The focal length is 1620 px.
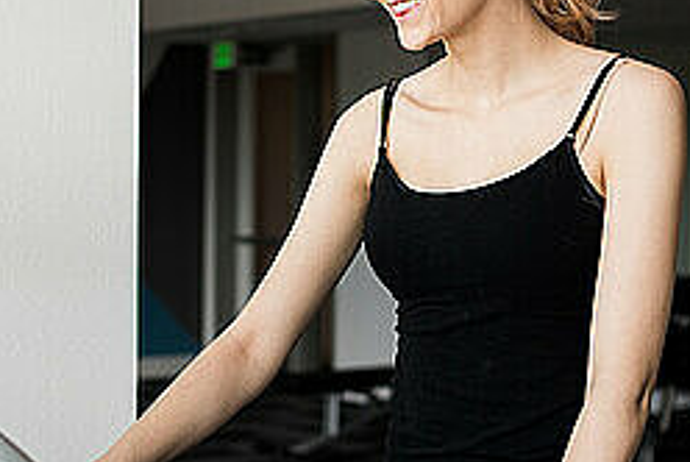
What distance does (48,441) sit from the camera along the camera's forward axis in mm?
1858

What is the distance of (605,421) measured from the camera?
1385 millimetres

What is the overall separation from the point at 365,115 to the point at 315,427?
6799mm

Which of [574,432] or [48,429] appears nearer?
[574,432]

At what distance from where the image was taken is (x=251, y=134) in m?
11.1

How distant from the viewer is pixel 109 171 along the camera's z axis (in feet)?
6.24

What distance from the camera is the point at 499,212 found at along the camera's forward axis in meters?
1.51

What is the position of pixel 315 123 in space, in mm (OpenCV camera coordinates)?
(-191, -696, 10515)

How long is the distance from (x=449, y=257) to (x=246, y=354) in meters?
0.24

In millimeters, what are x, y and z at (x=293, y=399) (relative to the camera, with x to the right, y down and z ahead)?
(-303, 981, 9481)

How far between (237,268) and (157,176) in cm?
84

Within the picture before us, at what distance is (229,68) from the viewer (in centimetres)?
1097

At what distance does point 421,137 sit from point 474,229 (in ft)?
0.48

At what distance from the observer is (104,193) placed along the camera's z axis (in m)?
1.90

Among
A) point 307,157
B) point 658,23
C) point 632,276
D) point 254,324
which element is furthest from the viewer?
point 307,157

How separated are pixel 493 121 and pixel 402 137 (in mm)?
112

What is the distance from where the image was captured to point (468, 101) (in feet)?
5.24

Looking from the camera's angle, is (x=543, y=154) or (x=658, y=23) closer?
(x=543, y=154)

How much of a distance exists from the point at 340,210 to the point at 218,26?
25.5 feet

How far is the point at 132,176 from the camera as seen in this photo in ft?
6.33

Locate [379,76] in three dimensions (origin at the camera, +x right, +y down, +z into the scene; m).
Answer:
(0.20, -0.91, 9.51)

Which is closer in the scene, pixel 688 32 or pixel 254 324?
pixel 254 324

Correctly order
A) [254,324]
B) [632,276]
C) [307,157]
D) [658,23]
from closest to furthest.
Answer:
[632,276] → [254,324] → [658,23] → [307,157]
